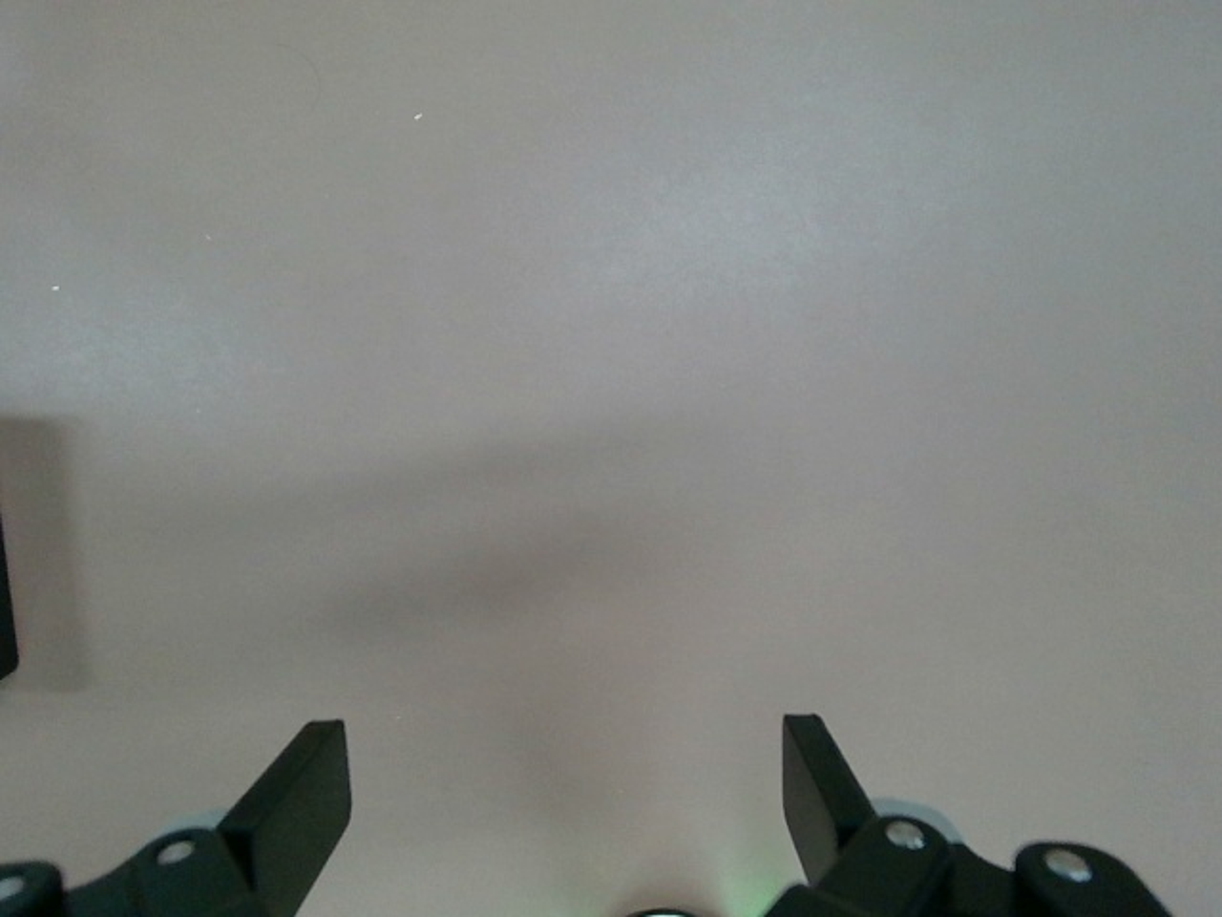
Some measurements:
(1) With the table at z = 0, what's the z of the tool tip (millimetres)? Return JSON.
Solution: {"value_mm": 464}
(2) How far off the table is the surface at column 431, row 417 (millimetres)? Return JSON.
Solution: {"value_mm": 0}
